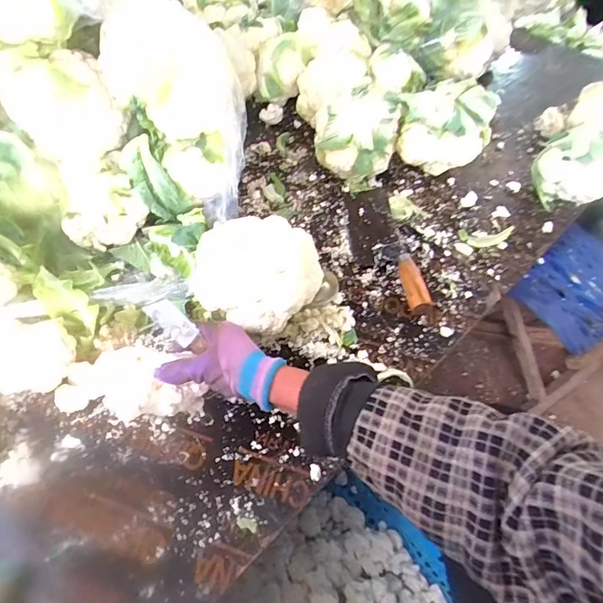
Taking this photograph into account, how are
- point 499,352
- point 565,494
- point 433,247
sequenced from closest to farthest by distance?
1. point 565,494
2. point 433,247
3. point 499,352

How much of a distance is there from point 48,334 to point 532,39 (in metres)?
1.975

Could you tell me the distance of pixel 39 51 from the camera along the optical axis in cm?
54.9

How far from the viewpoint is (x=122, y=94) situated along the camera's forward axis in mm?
571

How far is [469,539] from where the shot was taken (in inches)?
13.42

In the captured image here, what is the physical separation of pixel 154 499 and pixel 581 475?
1.343 feet

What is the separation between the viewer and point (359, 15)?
0.989 meters

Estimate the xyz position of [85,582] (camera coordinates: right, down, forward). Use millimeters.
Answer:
(-215, 279, 422)

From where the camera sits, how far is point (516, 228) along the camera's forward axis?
785 mm

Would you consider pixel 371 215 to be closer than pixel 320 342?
No

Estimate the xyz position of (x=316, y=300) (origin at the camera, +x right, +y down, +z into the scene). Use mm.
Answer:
(23, -2, 629)

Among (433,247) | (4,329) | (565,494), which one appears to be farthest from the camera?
(433,247)

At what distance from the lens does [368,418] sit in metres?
0.399

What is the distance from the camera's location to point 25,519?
44.4cm

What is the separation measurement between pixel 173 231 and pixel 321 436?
382 millimetres

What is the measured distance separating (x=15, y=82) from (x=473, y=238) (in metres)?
0.739

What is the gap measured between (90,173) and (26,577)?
51.2 cm

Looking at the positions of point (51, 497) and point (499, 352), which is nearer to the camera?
point (51, 497)

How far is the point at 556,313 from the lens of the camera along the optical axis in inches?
30.93

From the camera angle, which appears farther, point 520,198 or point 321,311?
point 520,198

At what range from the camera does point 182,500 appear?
0.472 metres

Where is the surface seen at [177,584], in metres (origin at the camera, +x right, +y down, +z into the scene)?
(-0.124, 0.284, 0.426)

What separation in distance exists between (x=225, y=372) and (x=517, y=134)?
101.0 centimetres
